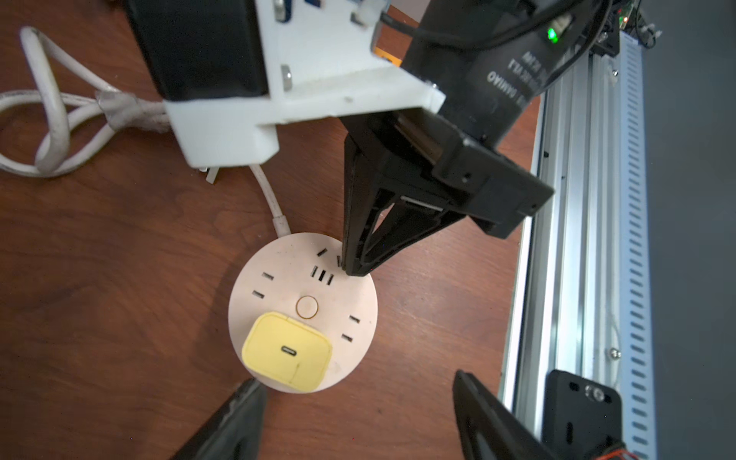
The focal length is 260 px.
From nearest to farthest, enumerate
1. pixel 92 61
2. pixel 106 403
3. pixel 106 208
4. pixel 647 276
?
pixel 106 403, pixel 106 208, pixel 92 61, pixel 647 276

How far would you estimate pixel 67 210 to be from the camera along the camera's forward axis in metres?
0.183

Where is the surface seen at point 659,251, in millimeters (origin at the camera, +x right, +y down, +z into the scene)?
(337, 17, 292)

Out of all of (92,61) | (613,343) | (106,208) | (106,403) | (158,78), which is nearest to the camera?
(158,78)

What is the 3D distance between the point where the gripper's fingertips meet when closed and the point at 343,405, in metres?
0.123

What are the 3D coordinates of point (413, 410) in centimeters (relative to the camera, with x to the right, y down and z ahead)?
(4.0, 13.1, 20.5)

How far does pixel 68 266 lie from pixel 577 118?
0.517m

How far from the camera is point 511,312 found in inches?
9.59

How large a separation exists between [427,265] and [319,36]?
0.192 meters

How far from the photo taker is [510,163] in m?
0.092

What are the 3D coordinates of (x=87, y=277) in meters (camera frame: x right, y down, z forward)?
(-0.189, 0.027, 0.177)

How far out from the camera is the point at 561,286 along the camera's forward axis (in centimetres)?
25.5

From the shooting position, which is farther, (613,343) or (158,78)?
(613,343)

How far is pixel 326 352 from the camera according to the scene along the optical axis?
13.8 centimetres

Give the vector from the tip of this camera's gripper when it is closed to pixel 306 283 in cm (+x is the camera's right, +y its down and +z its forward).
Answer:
(-4.0, -1.9, 8.7)

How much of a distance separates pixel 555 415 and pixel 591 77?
39.3 centimetres

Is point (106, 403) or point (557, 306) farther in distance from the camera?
point (557, 306)

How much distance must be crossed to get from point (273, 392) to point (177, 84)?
188 millimetres

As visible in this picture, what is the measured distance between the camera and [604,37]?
0.349 meters

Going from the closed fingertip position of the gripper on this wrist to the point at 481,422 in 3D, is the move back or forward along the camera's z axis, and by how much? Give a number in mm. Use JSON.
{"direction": "back", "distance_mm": 20}

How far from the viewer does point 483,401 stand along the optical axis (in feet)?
0.247

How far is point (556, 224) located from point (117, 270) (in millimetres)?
392

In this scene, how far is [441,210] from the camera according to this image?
13.8 cm

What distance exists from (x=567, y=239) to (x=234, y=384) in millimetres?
334

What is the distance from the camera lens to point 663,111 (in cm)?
36.3

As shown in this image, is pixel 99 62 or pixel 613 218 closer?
pixel 99 62

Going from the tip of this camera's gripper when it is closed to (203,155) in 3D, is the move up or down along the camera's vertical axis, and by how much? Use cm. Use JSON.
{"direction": "up", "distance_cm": 7.4}
